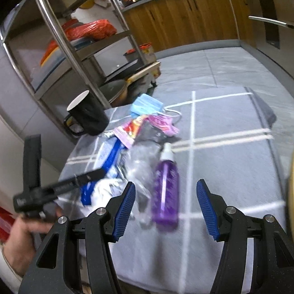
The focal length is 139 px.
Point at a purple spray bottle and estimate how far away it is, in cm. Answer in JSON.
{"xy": [165, 187], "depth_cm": 17.4}
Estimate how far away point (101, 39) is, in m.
0.383
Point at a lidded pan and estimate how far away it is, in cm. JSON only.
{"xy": [117, 89], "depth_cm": 55.9}
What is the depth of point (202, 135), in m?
0.242
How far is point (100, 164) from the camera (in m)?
0.236
